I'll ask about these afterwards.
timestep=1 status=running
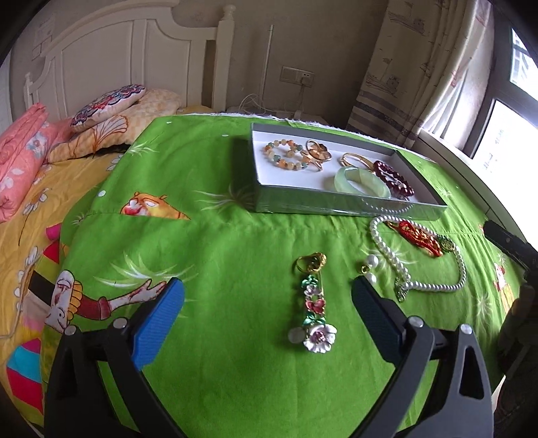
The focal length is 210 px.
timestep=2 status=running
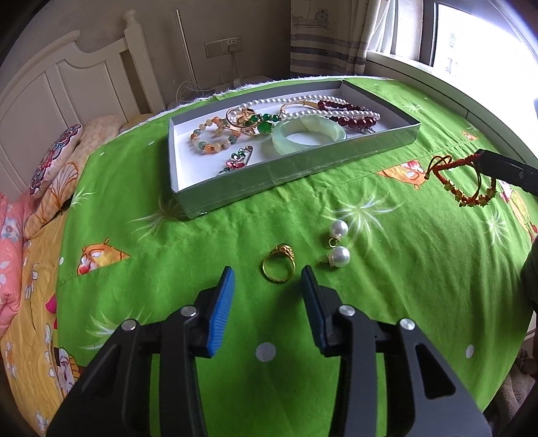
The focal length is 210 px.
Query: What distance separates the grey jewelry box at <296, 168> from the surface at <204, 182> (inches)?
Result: 3 inches.
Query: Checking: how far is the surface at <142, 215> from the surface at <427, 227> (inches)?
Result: 10 inches.
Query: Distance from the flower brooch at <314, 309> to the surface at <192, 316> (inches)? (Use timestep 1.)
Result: 3 inches.
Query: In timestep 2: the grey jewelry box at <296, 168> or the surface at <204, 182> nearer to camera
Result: The surface at <204, 182>.
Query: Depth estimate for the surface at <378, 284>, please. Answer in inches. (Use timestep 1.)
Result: 6 inches.
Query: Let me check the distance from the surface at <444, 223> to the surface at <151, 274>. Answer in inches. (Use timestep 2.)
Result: 10 inches.
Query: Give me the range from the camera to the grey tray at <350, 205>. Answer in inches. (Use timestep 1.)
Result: 8 inches.
